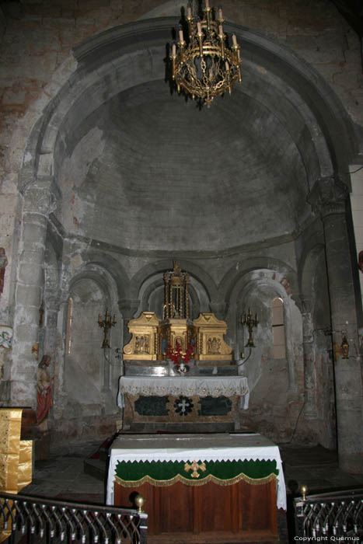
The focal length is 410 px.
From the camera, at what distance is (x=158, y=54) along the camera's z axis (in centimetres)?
1098

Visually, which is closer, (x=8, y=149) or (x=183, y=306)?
(x=8, y=149)

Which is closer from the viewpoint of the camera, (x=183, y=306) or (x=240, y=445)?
(x=240, y=445)

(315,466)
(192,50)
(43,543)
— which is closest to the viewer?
(43,543)

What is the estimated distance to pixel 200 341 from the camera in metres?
12.1

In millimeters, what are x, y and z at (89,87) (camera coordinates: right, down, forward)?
(-2369, -4729, 10586)

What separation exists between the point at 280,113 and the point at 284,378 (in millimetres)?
7997

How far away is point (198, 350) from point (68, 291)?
434 centimetres

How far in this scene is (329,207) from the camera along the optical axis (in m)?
9.70

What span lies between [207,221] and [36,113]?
23.9 ft

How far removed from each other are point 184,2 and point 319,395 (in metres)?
11.2

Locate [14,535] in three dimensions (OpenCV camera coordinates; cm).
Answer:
(-153, 241, 378)

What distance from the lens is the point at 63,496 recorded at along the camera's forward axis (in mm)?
6781

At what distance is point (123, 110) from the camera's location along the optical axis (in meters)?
13.1

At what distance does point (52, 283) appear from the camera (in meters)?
11.9

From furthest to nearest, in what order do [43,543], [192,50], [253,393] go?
[253,393], [192,50], [43,543]

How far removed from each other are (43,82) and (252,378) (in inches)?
421

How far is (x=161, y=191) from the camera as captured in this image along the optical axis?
591 inches

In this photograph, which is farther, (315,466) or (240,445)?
(315,466)

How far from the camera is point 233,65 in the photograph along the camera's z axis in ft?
22.7

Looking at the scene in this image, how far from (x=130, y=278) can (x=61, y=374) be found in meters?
3.95

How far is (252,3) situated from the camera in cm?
1050

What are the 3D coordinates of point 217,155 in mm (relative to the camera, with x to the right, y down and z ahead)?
(1271, -4158, 14688)
